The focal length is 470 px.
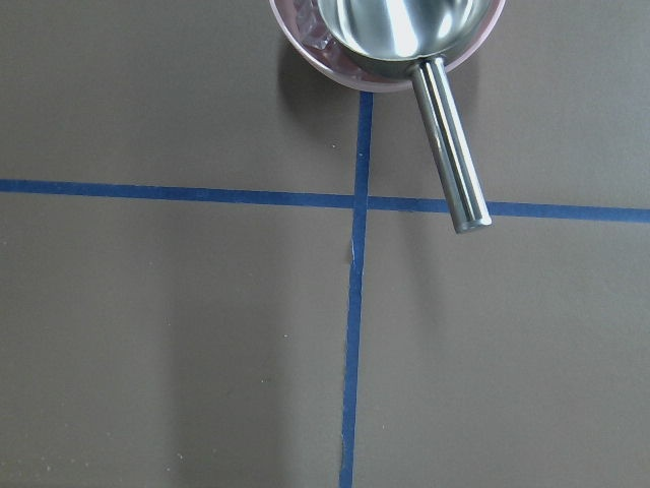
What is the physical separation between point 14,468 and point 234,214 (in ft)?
0.86

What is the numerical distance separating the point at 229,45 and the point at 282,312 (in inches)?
8.13

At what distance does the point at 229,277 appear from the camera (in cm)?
35.7

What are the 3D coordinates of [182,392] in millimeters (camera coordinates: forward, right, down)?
(359, -110, 115)

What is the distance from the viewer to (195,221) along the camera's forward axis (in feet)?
1.17

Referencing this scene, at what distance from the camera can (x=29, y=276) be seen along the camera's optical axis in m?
0.36

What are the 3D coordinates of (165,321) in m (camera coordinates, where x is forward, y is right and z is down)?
(0.359, -0.123, 0.061)

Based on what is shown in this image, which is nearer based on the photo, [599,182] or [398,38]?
[398,38]

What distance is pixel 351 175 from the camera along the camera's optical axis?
354mm

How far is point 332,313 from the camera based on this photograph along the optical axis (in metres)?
0.35

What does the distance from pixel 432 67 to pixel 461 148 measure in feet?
0.16

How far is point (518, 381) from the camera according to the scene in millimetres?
351

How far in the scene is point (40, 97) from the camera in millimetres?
360

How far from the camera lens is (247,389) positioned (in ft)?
1.17

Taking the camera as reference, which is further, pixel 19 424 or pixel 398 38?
pixel 19 424

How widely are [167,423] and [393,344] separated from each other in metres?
0.18

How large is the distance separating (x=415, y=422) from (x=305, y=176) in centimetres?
20.3

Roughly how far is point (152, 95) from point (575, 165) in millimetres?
322

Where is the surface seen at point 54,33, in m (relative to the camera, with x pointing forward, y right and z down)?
(0.359, -0.209, -0.161)

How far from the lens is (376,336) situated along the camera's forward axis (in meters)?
0.35
